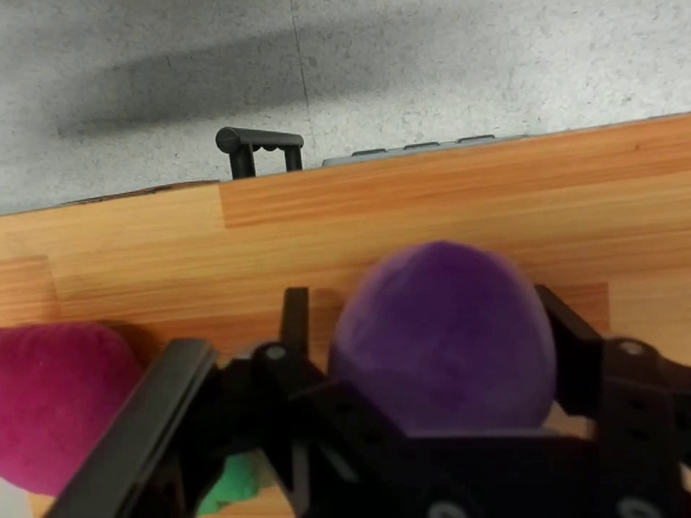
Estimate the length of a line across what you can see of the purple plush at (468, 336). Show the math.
True size: about 5.6 cm
Edges: (335, 343), (550, 333)
Size in pixels = sqrt((550 - 335)^2 + (343 - 333)^2) = 215 px
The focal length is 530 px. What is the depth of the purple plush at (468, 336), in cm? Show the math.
Depth = focal length * true size / size in pixels = 530 * 5.6 / 215 = 13.8 cm
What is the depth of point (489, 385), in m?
0.125
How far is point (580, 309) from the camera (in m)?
0.169
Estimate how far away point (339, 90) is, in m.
0.731
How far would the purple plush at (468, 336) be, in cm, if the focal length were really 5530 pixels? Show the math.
Depth = focal length * true size / size in pixels = 5530 * 5.6 / 215 = 144.0 cm
